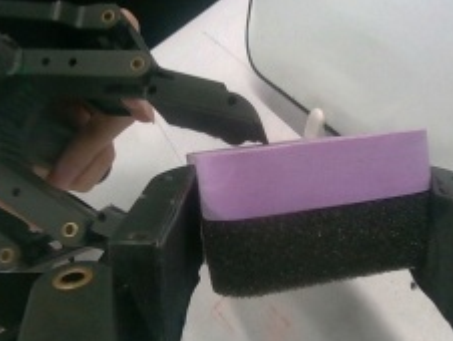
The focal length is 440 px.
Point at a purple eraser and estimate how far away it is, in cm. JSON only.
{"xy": [281, 179], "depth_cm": 8.6}
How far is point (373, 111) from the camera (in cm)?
20.8
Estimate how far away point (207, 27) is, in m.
0.481
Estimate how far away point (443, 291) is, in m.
0.088
